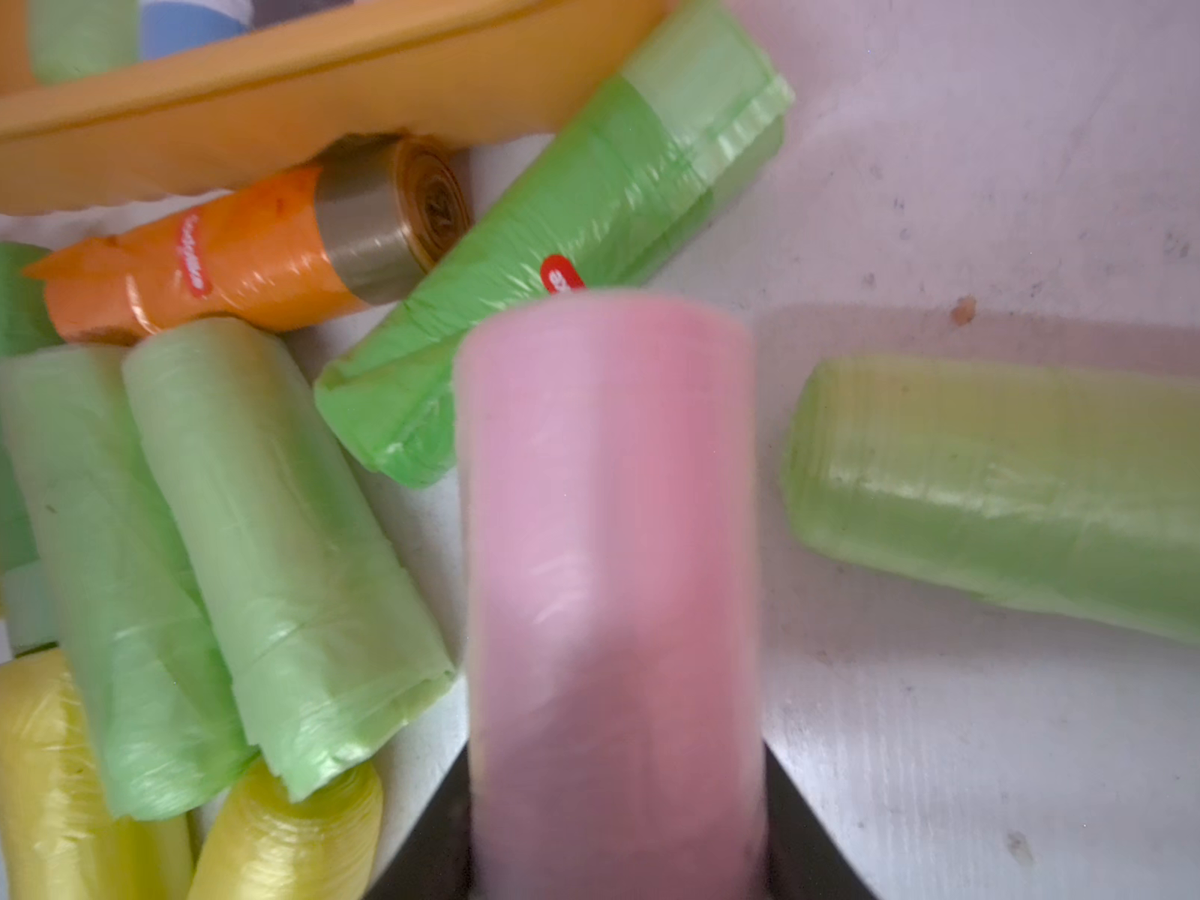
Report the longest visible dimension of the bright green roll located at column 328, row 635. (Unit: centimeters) The actual length of the bright green roll located at column 328, row 635 is close to 14 cm.
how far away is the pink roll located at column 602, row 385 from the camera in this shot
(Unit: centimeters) The depth of the pink roll located at column 602, row 385 is 7 cm.
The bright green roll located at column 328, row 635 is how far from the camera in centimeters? The camera is separated from the bright green roll located at column 328, row 635 by 14 cm.
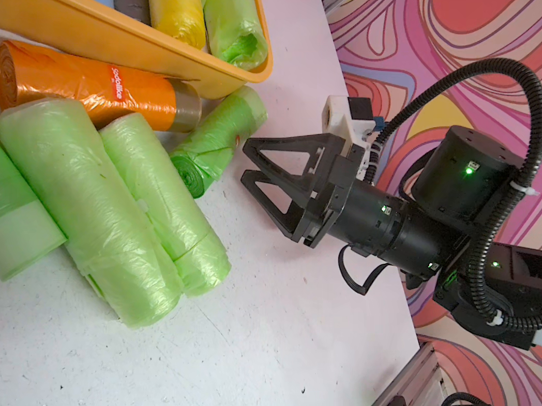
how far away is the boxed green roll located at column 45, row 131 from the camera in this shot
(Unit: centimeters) The depth of the boxed green roll located at column 45, row 131 is 20 cm.
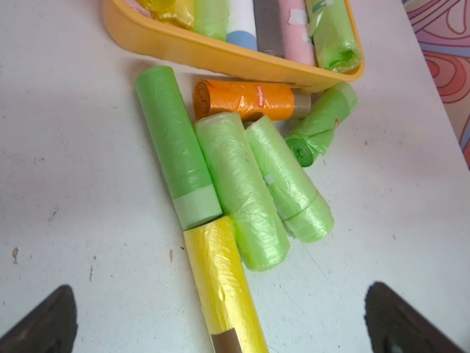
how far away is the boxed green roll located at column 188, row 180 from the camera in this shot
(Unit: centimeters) The depth of the boxed green roll located at column 188, row 180 is 27 cm.
